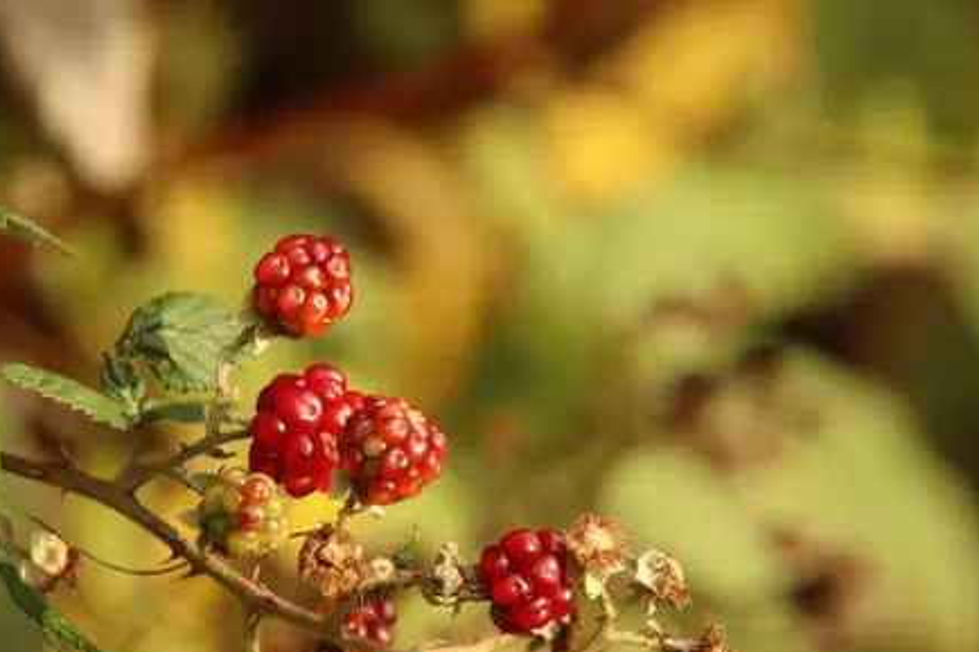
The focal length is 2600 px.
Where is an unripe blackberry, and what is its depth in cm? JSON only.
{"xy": [301, 427], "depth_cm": 30.7}
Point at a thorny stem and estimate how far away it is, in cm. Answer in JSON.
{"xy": [267, 596], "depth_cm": 31.1}
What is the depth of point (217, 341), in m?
0.326
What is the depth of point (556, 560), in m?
0.310
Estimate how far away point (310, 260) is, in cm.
31.2
